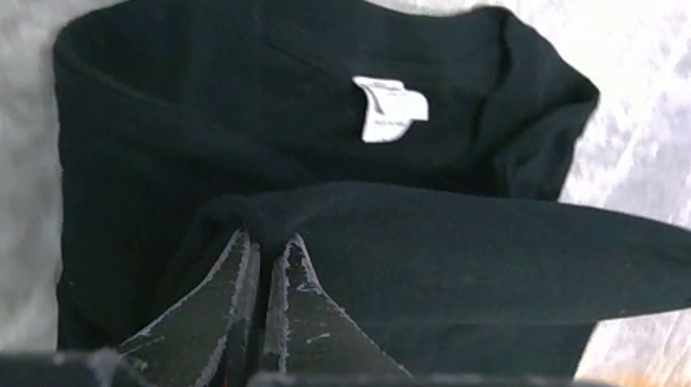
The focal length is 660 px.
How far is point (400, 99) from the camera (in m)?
0.268
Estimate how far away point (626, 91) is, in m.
0.405
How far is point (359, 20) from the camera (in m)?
0.249
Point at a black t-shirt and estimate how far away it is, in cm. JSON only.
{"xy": [274, 104], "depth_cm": 23.3}
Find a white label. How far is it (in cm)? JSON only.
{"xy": [393, 106], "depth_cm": 26.7}
